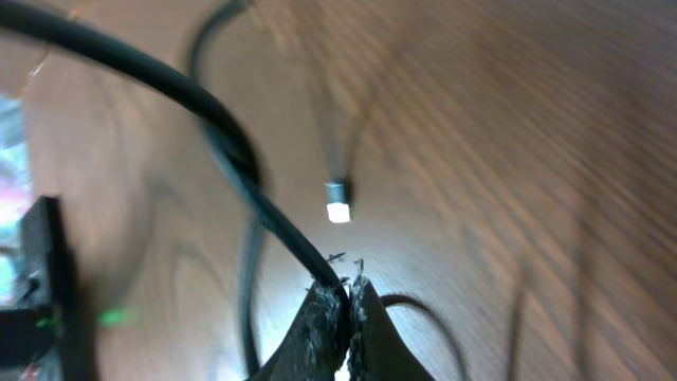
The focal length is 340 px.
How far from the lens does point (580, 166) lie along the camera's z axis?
208 millimetres

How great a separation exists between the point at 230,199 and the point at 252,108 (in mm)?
97

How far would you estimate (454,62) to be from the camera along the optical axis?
26.3 centimetres

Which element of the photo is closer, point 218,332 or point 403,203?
point 403,203

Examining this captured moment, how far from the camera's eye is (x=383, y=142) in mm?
274

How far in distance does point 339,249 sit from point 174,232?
0.652 ft

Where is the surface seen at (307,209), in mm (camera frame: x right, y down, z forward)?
(-24, 17, 292)

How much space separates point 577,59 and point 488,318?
0.178 metres

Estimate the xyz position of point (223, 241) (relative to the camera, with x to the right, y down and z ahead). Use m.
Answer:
(-0.107, 0.051, 0.328)

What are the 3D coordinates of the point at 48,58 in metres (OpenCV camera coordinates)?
(-0.558, -0.253, 0.660)

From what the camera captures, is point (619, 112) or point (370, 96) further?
point (370, 96)

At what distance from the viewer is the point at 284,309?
0.278m

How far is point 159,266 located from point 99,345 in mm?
118

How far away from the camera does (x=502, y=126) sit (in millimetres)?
235

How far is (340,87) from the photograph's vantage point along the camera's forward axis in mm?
309

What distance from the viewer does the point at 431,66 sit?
0.272m

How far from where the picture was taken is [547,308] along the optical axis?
19.7cm

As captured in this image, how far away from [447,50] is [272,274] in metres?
0.232

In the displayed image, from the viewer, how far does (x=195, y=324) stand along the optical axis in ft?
1.046

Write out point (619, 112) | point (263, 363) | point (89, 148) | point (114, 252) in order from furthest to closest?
point (89, 148) → point (114, 252) → point (263, 363) → point (619, 112)

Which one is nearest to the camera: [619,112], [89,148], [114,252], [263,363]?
[619,112]

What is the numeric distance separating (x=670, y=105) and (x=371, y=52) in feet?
0.675

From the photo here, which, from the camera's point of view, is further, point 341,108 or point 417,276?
point 341,108
